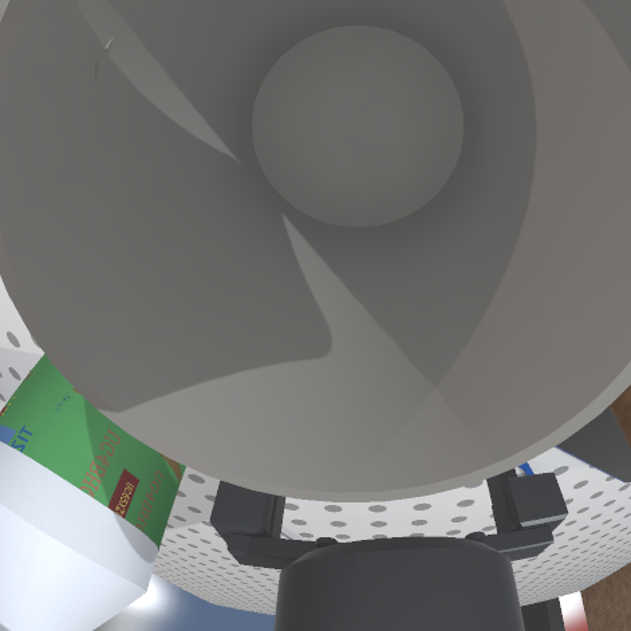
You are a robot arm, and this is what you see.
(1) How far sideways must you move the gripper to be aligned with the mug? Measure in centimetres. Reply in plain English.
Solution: 1.3 cm to the left to line up with the mug.
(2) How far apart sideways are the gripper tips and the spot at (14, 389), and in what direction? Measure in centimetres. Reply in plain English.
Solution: Around 27.7 cm to the left.
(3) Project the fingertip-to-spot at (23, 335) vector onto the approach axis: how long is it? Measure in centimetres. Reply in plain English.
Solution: 0.7 cm more.
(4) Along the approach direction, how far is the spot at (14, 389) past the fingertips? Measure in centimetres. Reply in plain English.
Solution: 1.0 cm along the approach axis.
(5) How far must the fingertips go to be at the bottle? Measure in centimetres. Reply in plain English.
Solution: Something like 12.2 cm.
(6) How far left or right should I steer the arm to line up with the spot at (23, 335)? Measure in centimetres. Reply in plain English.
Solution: Something like 21.0 cm to the left.
